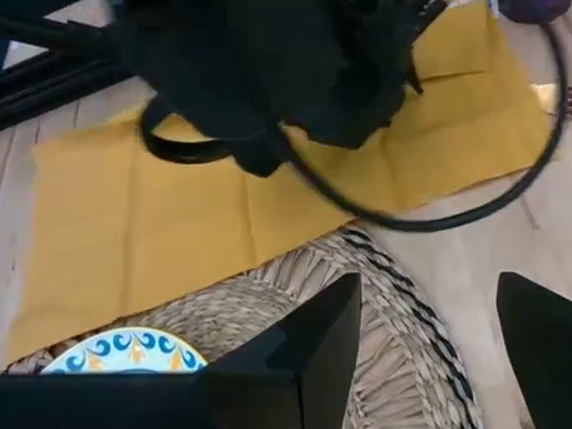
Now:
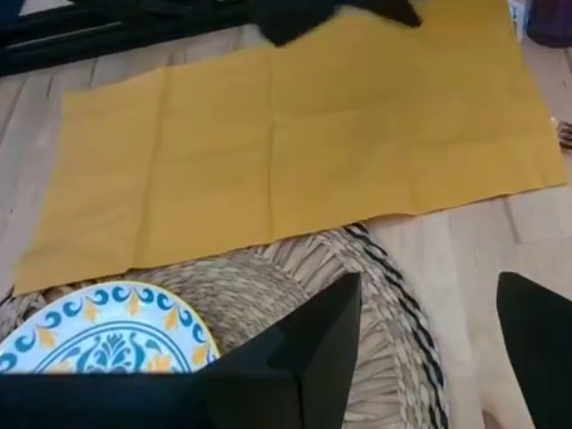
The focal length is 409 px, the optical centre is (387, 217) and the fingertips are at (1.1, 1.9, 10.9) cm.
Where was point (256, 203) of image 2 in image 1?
[235, 230]
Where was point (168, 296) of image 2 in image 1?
[169, 338]
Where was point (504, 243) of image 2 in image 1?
[521, 231]
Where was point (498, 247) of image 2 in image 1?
[515, 236]
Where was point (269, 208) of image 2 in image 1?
[248, 233]
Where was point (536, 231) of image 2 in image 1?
[554, 212]
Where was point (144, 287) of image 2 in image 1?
[144, 332]
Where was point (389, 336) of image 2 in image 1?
[407, 352]
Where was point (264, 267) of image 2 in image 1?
[265, 293]
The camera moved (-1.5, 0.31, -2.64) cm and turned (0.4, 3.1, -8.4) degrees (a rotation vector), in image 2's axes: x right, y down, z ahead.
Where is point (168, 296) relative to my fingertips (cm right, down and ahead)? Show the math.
Match in image 1: (169, 338)
Lens distortion: small
Corrected for the turn = (169, 338) rotated by (-0.4, -3.1, 8.4) degrees = (123, 309)
Disparity in x = 123 - 168 = -45 px
Pixels from centre = 123 - 387 = -264 px
Depth = (focal length * move right - pixels from centre * move ahead) / disparity = (409 * (-1.5) - (-264) * (-2.64)) / (-45) = (-613.5 - 696.96) / (-45) = -1310.46 / (-45) = 29.1 cm
Right of the camera = (x - centre x) * depth / focal length = (168 - 387) * 29.1 / 409 = -15.6 cm
Down from the camera = (y - centre y) * depth / focal length = (296 - 217) * 29.1 / 409 = 5.6 cm
Offset = (right, down, depth) - fingertips = (-15.6, 5.6, 29.1) - (1.1, 1.9, 10.9) = (-16.7, 3.7, 18.2) cm
Between the fingers? no
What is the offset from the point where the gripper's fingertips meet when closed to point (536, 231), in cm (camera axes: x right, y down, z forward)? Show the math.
Match in image 1: (554, 212)
Lens distortion: small
Corrected for the turn = (554, 212) rotated by (-0.4, -3.1, 8.4) degrees = (528, 237)
Disparity in x = 528 - 536 = -8 px, too small to triangulate
Depth by eye ≈ 29.3 cm
Right of the camera = (x - centre x) * depth / focal length = (536 - 387) * 29.3 / 409 = 10.7 cm
Down from the camera = (y - centre y) * depth / focal length = (231 - 217) * 29.3 / 409 = 1.0 cm
Offset = (right, down, depth) - fingertips = (10.7, 1.0, 29.3) - (1.1, 1.9, 10.9) = (9.6, -0.9, 18.4) cm
Between the fingers? no
